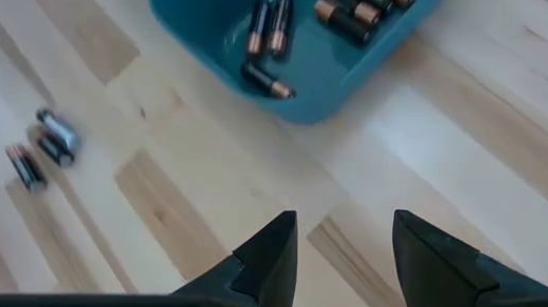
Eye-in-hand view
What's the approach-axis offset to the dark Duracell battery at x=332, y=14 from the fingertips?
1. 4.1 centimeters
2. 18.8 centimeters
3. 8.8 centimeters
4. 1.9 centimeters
2

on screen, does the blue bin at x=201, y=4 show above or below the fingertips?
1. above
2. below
1

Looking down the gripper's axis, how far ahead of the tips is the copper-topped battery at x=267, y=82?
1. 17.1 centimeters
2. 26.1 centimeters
1

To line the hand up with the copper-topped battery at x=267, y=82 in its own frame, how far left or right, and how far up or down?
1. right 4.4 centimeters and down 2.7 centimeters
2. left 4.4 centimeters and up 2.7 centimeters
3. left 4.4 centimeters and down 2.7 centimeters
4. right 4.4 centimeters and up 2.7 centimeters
2

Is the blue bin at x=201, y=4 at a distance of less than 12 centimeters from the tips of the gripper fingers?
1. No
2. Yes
1

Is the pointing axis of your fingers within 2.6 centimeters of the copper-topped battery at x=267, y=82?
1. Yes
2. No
2

